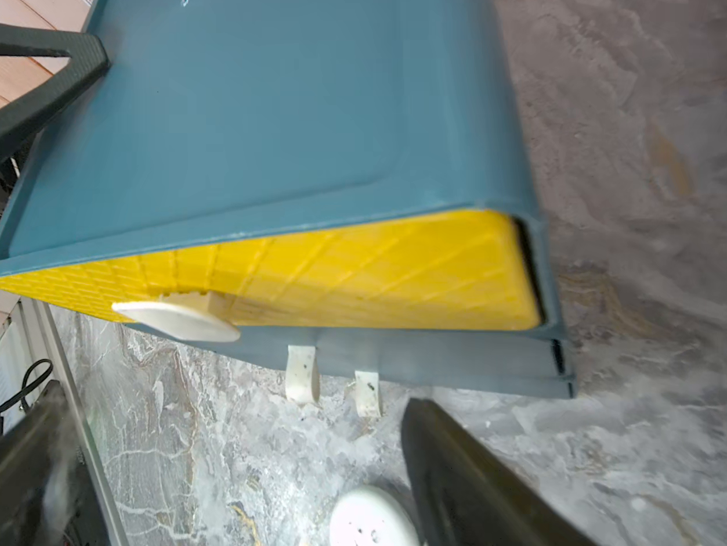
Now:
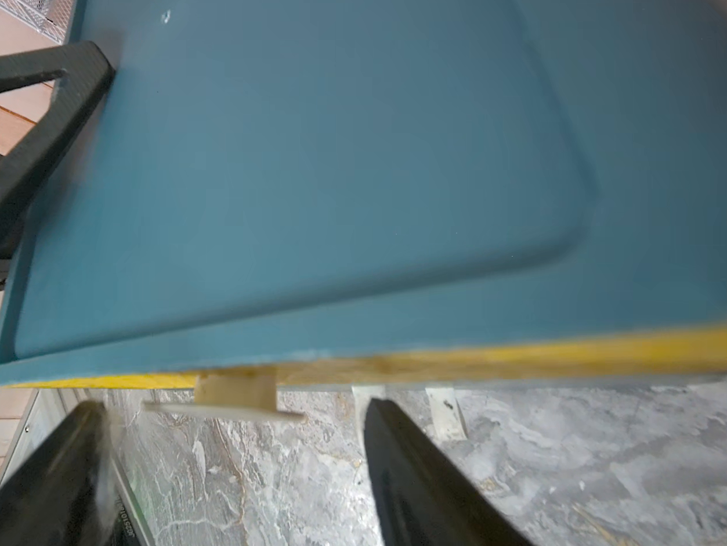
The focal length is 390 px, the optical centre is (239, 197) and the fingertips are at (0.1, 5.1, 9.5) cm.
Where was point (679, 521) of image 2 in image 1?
[557, 452]
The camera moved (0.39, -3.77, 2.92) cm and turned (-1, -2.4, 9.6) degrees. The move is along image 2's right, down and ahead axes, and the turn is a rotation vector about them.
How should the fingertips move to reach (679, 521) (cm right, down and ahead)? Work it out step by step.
In image 1: (557, 452)
Lens distortion: small
With the camera's turn undone = (557, 452) rotated by (1, 2.4, -9.6) degrees = (621, 393)
Shift in y = 393 − 521 = -128 px
Pixels from centre = 393 − 197 = 196 px
Depth = (focal length × move down − pixels from centre × move ahead) / shift = (390 × (-3.77) − 196 × 2.92) / (-128) = (-1470.3 − 572.32) / (-128) = -2042.62 / (-128) = 16.0 cm
Right of the camera ≈ 18.1 cm
Down from the camera ≈ 12.4 cm
Offset = (right, down, depth) − fingertips = (18.1, 12.4, 16.0) − (0.1, 5.1, 9.5) = (18.0, 7.3, 6.5) cm
Between the fingers? no
